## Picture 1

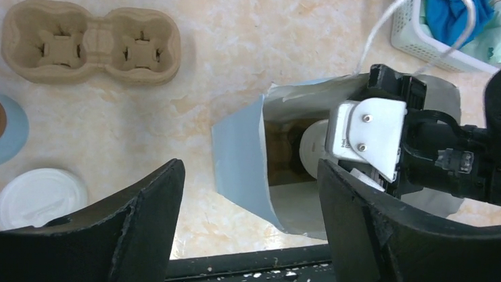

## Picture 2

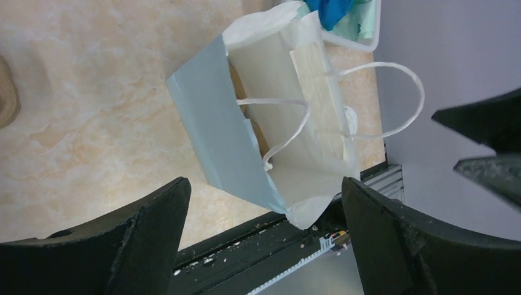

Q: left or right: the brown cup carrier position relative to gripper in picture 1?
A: Left
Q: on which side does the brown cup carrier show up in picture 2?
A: Left
